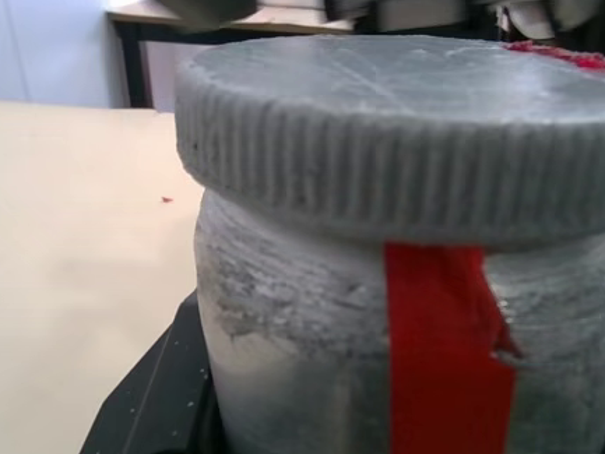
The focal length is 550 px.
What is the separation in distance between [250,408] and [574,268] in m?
0.04

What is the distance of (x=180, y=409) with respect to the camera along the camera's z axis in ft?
0.20

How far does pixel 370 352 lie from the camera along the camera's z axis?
0.05 m

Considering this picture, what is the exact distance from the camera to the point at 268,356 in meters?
0.06

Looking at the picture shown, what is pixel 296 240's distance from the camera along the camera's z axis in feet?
0.18

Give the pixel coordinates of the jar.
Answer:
(345, 379)

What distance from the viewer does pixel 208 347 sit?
63mm

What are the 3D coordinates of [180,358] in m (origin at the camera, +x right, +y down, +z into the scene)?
(-0.015, 0.016, 0.068)

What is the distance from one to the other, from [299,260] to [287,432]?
18 millimetres

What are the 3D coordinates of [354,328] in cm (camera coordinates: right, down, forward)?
(0.5, 1.0, 5.4)

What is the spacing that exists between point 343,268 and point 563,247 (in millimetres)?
23

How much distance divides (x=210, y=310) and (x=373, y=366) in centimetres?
1.9

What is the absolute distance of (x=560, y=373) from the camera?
0.05 m

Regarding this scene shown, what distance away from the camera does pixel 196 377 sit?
0.06 metres

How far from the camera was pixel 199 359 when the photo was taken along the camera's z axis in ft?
0.22

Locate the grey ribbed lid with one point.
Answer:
(429, 112)
